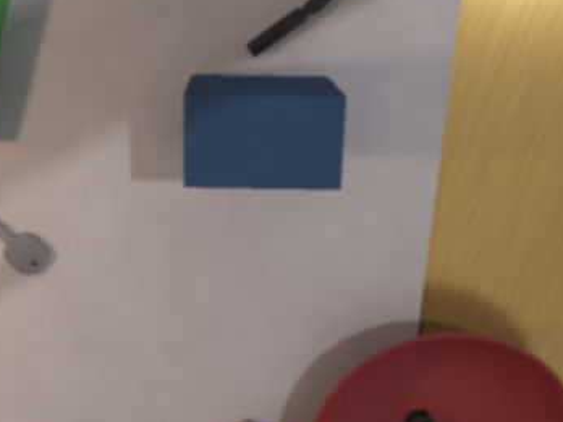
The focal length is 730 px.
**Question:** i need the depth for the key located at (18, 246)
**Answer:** 0.438 meters

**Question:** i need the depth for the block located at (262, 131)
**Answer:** 0.354 meters

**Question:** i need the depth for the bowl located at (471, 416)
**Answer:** 0.493 meters

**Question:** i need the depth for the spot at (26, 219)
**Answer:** 0.437 meters

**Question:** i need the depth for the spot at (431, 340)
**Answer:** 0.450 meters

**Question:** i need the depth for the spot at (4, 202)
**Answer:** 0.433 meters

